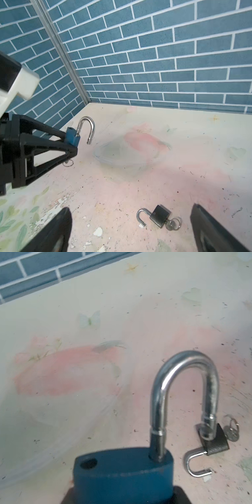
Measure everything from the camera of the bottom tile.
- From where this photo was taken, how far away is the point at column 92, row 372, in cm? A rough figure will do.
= 35
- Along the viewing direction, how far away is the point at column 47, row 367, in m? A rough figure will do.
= 0.35
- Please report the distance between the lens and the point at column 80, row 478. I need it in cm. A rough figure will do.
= 8
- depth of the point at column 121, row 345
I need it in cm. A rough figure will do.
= 37
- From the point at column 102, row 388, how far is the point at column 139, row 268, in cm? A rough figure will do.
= 26
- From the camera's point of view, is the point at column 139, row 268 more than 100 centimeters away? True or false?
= false
